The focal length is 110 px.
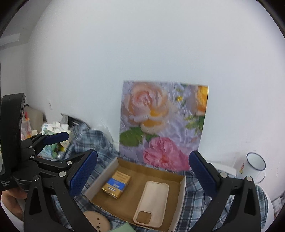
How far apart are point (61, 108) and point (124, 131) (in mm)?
610

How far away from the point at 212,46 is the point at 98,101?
52.0 centimetres

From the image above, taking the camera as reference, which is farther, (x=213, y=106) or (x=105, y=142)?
(x=105, y=142)

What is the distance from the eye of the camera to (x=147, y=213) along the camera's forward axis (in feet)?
0.68

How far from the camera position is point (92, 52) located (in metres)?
0.42

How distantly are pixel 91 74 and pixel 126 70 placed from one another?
19.5 cm

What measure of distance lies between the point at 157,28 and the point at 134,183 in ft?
1.72

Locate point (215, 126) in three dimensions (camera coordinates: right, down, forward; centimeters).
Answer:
(26.2, 2.6, 32.6)

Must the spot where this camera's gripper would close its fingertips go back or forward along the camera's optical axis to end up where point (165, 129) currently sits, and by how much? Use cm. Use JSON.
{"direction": "forward", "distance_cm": 21.8}

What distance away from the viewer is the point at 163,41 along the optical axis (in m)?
0.30

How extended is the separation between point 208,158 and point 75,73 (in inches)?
30.84

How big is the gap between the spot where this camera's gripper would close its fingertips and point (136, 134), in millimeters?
266

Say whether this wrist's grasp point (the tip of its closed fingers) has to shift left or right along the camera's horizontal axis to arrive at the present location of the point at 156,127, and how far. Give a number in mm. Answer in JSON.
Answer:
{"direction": "right", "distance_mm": 45}

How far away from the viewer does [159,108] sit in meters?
0.35

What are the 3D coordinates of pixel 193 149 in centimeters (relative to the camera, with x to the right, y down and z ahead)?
(16.2, 9.4, 31.4)

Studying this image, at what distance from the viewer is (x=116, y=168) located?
0.35 metres

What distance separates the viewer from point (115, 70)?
1.319 feet

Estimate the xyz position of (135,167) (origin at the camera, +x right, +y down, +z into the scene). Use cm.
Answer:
(-2.3, 15.9, 33.9)

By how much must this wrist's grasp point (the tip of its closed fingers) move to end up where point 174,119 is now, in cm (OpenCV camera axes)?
(10.0, -3.7, 20.2)

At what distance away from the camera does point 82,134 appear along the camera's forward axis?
440 mm

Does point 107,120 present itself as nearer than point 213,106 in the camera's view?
No

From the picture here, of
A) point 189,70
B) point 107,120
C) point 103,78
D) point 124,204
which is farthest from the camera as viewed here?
point 107,120

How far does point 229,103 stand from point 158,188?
1.168ft

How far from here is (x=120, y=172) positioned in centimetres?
31.8

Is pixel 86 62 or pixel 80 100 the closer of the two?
pixel 86 62

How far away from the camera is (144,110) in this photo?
371mm

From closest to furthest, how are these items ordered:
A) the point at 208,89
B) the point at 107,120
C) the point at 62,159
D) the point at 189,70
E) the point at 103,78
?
the point at 208,89 < the point at 189,70 < the point at 62,159 < the point at 103,78 < the point at 107,120
